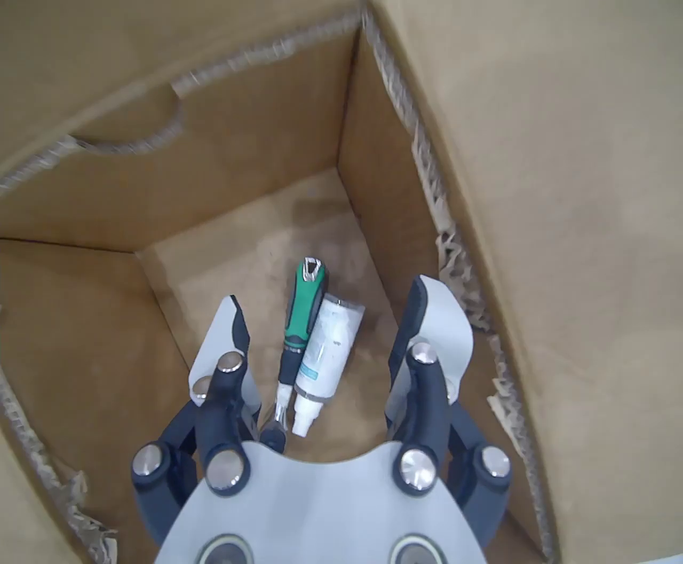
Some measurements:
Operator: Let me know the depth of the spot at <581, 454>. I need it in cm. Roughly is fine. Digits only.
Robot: 10
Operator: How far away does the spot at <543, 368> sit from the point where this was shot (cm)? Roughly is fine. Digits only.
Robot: 10
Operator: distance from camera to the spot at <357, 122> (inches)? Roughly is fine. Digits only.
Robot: 7
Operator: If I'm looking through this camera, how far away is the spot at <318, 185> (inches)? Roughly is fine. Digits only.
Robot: 10
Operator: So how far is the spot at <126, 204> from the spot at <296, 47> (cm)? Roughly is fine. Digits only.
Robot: 15
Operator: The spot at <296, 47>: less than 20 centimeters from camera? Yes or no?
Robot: yes
